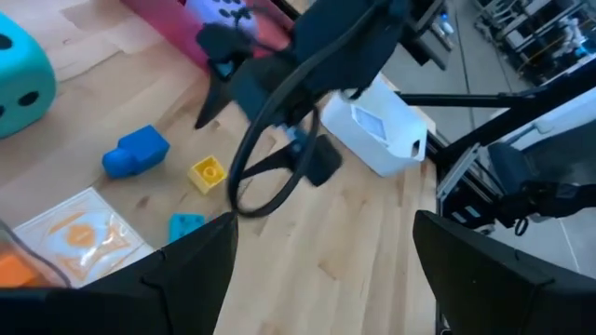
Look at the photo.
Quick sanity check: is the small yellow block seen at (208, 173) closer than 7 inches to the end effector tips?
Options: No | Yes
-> No
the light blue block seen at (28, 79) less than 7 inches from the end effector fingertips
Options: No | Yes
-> No
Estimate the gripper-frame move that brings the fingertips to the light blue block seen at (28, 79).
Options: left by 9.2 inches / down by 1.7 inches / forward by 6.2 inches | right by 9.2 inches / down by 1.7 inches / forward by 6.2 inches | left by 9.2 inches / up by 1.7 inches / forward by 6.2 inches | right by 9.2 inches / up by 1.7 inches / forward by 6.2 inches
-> left by 9.2 inches / up by 1.7 inches / forward by 6.2 inches
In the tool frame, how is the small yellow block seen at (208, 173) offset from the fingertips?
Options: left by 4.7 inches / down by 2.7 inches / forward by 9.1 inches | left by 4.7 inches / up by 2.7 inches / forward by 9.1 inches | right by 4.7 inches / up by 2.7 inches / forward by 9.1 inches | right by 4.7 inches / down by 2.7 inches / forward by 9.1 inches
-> left by 4.7 inches / down by 2.7 inches / forward by 9.1 inches
